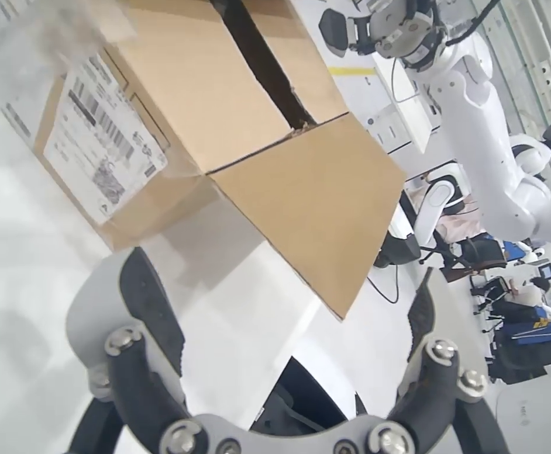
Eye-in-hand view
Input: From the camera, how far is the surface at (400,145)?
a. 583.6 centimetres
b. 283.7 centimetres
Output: b. 283.7 centimetres
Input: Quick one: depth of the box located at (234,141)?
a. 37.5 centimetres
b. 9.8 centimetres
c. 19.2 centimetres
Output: c. 19.2 centimetres
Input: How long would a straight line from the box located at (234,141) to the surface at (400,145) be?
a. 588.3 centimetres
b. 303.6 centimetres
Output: b. 303.6 centimetres
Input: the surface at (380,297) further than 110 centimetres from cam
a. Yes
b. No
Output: a. Yes
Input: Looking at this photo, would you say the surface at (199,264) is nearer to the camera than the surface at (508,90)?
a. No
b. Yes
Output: b. Yes
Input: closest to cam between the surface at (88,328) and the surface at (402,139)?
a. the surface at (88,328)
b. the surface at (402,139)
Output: a. the surface at (88,328)
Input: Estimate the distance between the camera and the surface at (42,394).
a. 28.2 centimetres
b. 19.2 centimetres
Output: b. 19.2 centimetres
